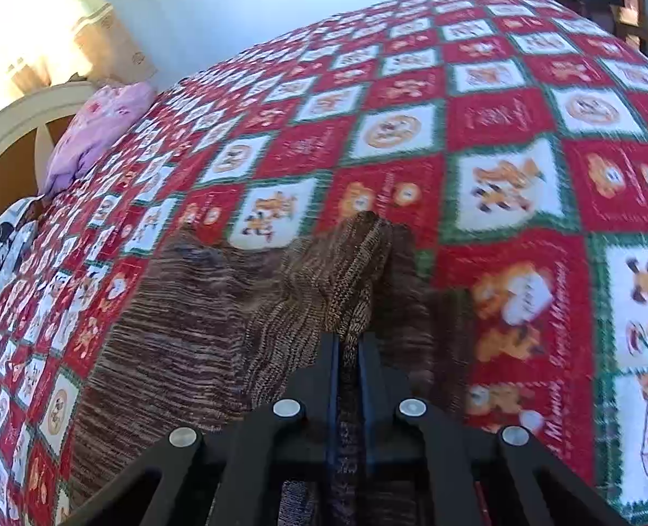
<question>Need depth of the spot at (398,140) from the camera.</question>
<answer>27.3 centimetres</answer>
<question>I'd like the distance from the camera to the spot at (388,58).</question>
<answer>41.7 centimetres</answer>
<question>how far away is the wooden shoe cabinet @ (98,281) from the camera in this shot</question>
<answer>Can't see any wooden shoe cabinet</answer>
